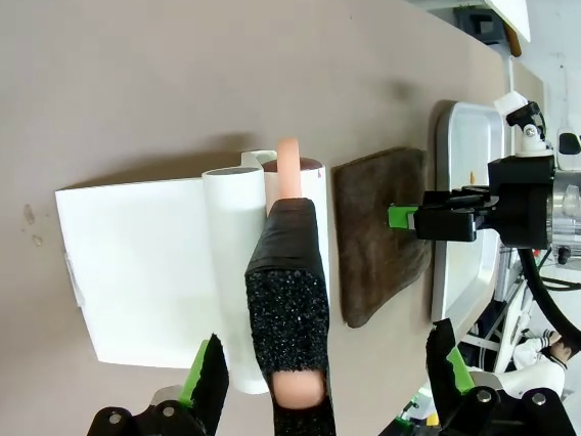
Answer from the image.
**Question:** From the camera, how far is the spot at pixel x=321, y=323?
**Answer:** ~9.6 centimetres

**Question:** I want to know how far the spot at pixel x=398, y=111 is from the camera.
**Answer:** ~38.6 centimetres

**Question:** Between the spot at pixel x=523, y=42 and the spot at pixel x=496, y=217, how far is it?
**Answer:** ~336.0 centimetres

**Question:** Need depth of the spot at pixel x=140, y=66 from the camera.
**Answer:** ~18.9 centimetres

**Question:** The spot at pixel x=523, y=42 is how far from the camera?
**Answer:** ~260.1 centimetres

**Question:** Along the viewing direction, how far away is the spot at pixel x=329, y=218?
**Answer:** ~32.6 centimetres

**Question:** How far away does the spot at pixel x=496, y=217 sit from the point where this was shot?
**Answer:** ~30.7 centimetres

